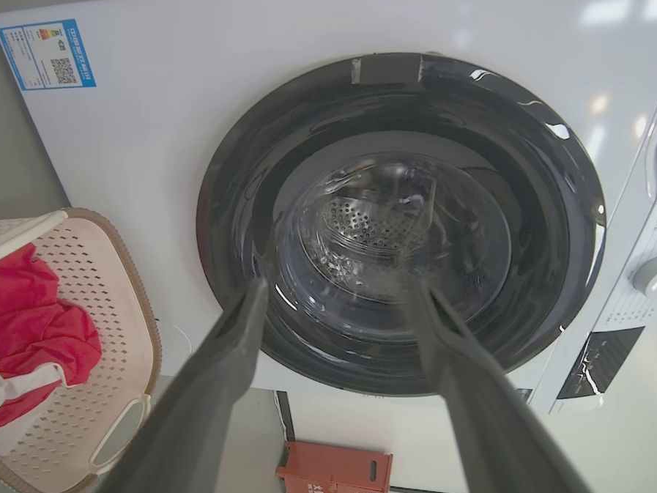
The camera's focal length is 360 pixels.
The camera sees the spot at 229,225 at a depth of 508mm.
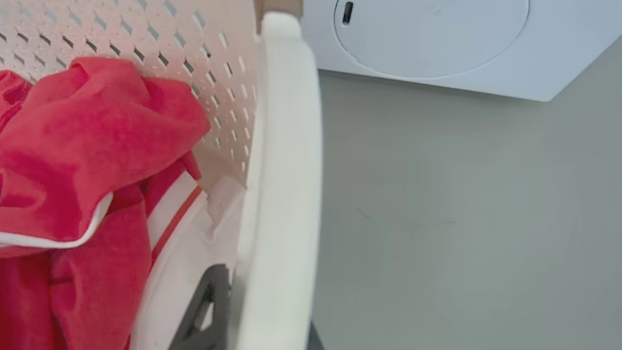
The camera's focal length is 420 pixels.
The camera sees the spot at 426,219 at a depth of 230mm.
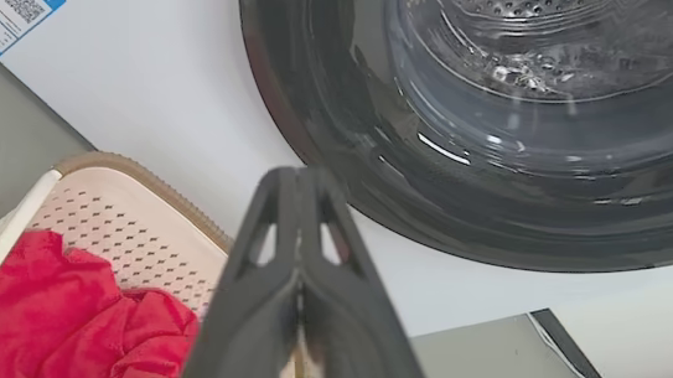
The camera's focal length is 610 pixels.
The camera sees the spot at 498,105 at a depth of 557mm.
